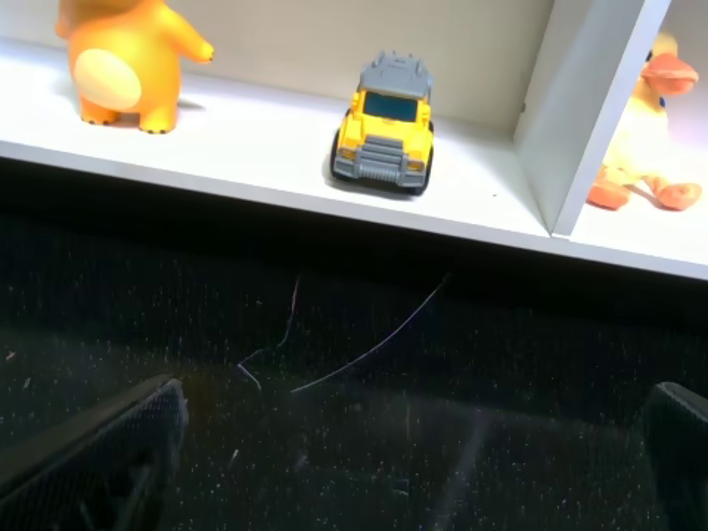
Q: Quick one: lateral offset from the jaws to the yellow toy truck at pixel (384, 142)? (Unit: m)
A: left by 0.015m
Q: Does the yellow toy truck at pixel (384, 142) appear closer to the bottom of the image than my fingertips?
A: no
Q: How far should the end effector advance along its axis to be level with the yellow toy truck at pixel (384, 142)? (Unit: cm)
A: 21.4cm
